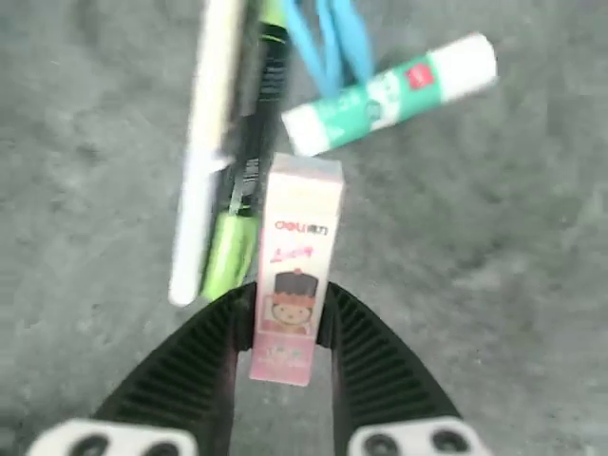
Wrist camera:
For the white pen and the pink eraser box, which is farther from the camera?
the white pen
real length of the green-and-white glue stick?
3.2 inches
Please give distance of the white pen at pixel (204, 161) from the green marker at pixel (242, 210).
1.0 inches
Confirm or deny: the green-and-white glue stick is wider than 0.3 inches. Return a boolean.
true
